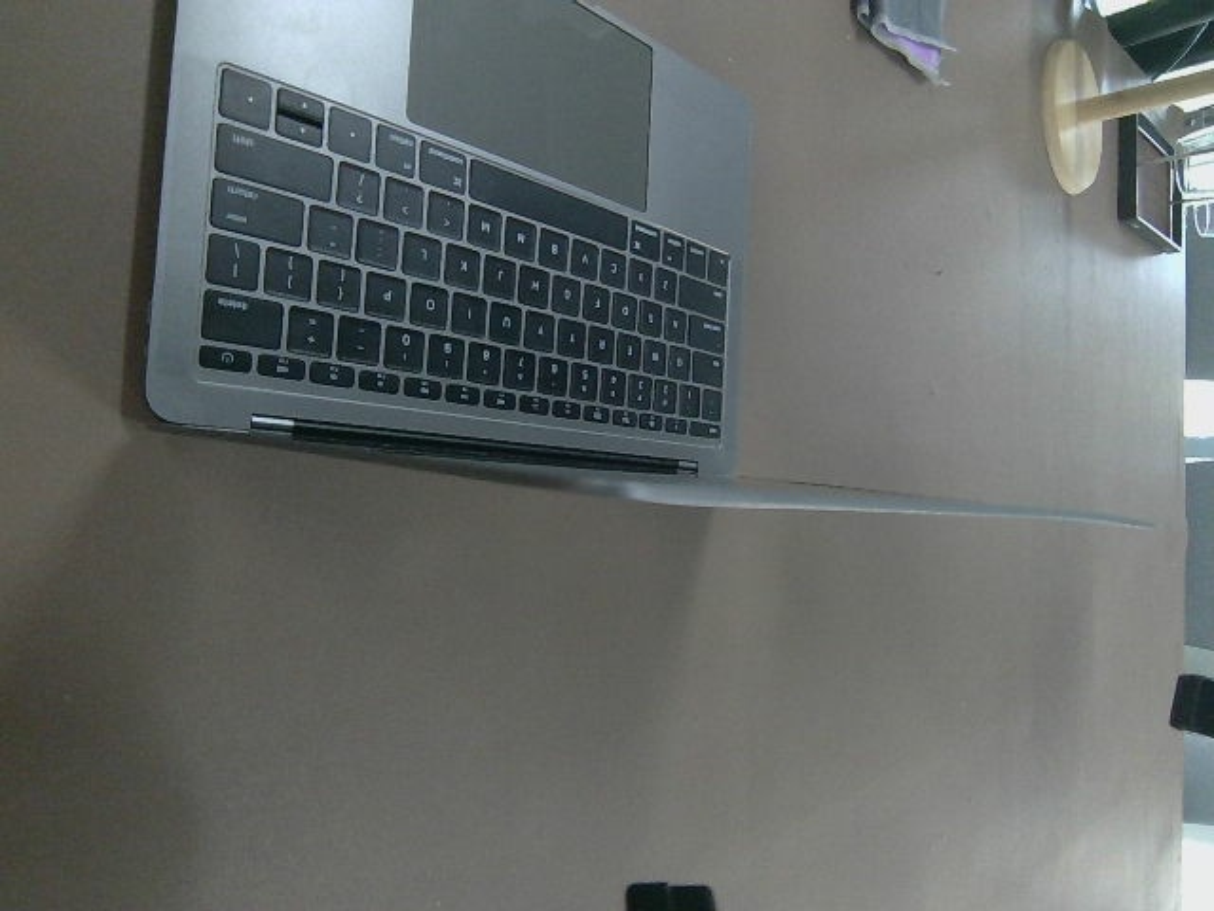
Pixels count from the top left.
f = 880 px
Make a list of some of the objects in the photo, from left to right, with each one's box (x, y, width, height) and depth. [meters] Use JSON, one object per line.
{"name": "gray laptop", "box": [146, 0, 603, 478], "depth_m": 0.368}
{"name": "wooden stand", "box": [1041, 40, 173, 155], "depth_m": 0.873}
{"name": "black metal frame", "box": [1117, 114, 67, 138], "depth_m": 1.021}

